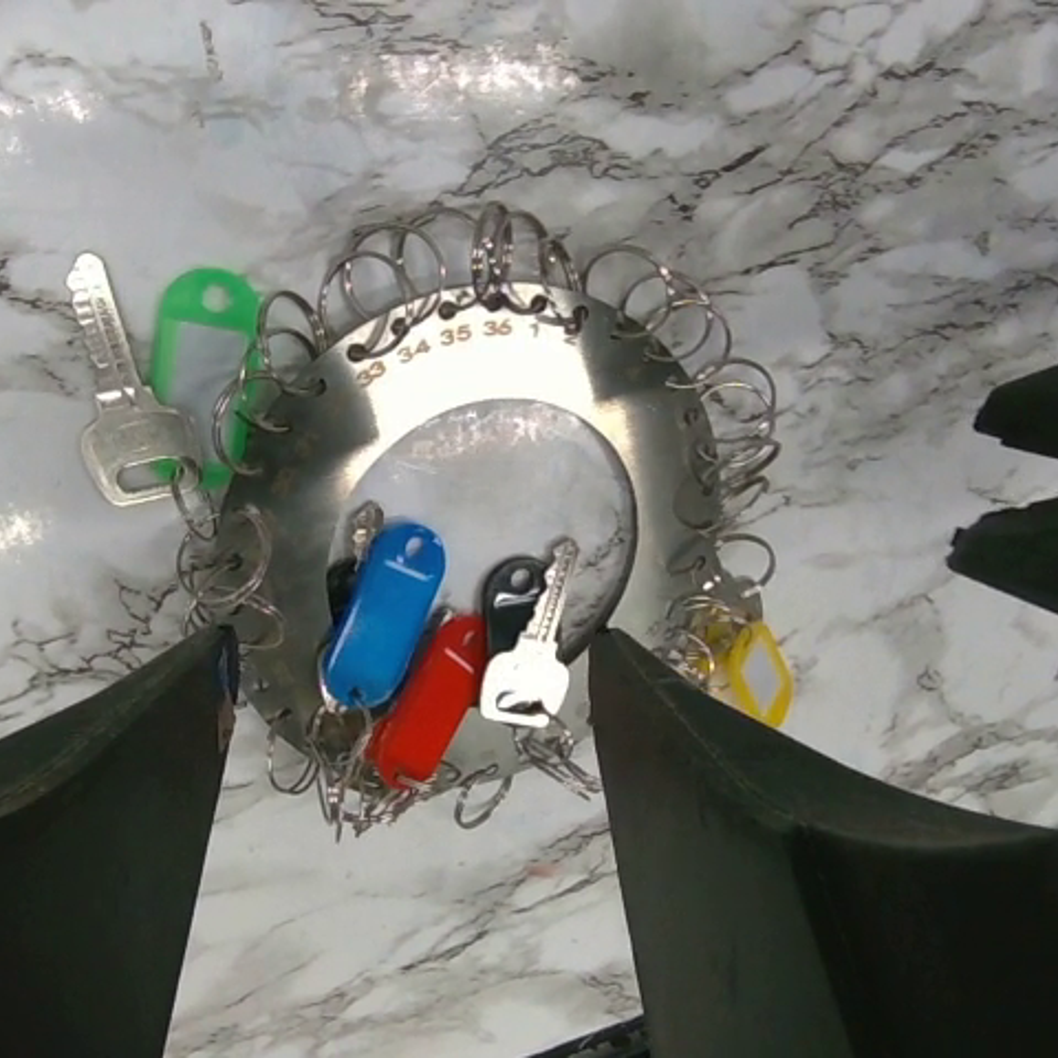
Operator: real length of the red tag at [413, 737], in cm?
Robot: I make the red tag at [413, 737] about 5.0 cm.
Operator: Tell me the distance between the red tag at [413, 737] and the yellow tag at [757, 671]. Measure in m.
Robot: They're about 0.122 m apart.
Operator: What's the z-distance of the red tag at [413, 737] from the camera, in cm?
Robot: Looks like 22.2 cm.
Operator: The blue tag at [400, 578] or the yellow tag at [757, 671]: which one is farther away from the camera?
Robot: I'd go with the yellow tag.
